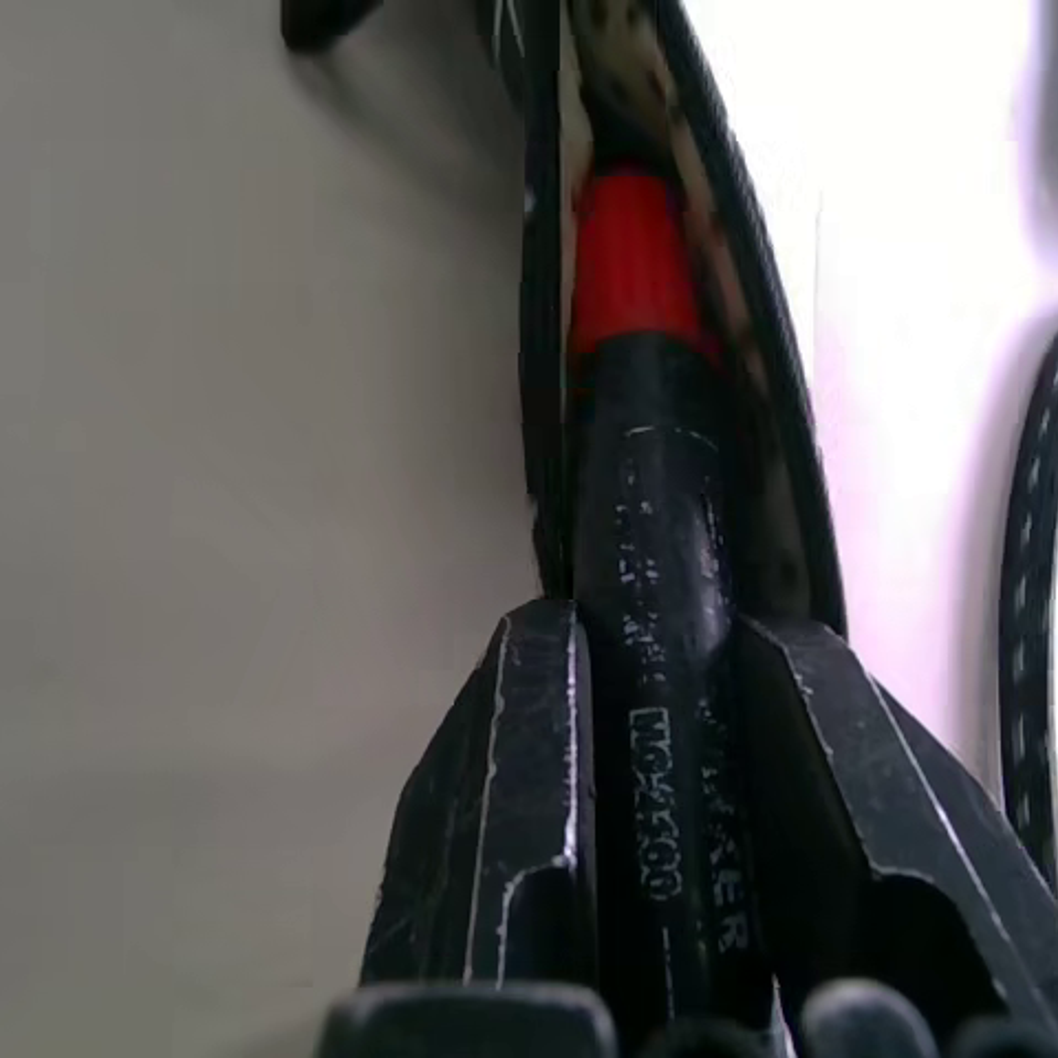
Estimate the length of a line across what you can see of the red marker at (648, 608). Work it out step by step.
Real size ≈ 1.5 cm
Opposite edges: (582, 613), (730, 603)
Size in the image = √((730 − 582)² + (613 − 603)²) = 148 px
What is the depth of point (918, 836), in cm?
6.0
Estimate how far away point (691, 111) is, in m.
0.100
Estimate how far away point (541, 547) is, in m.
0.108
